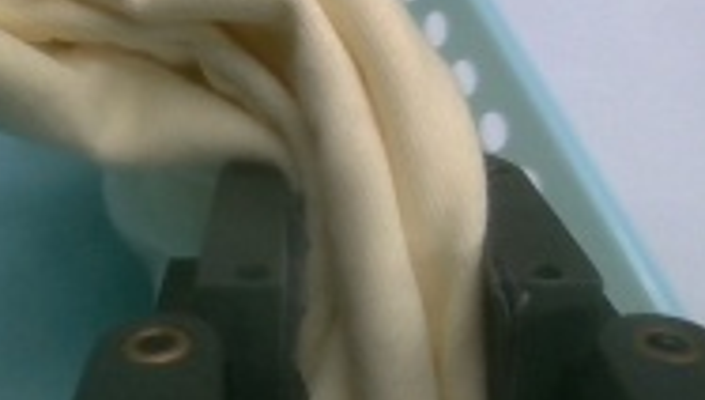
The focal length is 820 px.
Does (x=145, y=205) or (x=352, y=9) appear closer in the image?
(x=352, y=9)

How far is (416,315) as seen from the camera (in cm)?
8.6

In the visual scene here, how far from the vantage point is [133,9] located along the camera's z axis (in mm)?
89

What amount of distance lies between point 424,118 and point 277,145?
0.71 inches

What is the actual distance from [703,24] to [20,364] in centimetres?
33.9

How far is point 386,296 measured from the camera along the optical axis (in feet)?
0.280

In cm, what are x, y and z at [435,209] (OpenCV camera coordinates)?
(0.9, 0.1, 8.8)

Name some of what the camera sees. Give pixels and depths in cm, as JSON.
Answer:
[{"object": "cream cloth", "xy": [243, 69], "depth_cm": 9.3}]

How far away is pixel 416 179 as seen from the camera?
0.289ft

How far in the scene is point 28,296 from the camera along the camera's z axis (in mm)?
192

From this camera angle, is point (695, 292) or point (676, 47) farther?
point (676, 47)

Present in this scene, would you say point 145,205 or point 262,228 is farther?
point 145,205

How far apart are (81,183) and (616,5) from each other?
0.852 feet

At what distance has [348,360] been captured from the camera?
90mm

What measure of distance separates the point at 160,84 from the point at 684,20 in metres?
0.347

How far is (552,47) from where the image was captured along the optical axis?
335mm

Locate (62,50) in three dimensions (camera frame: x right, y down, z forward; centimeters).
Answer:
(-3.5, -1.8, 9.6)

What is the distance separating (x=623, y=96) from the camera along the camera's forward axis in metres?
0.337
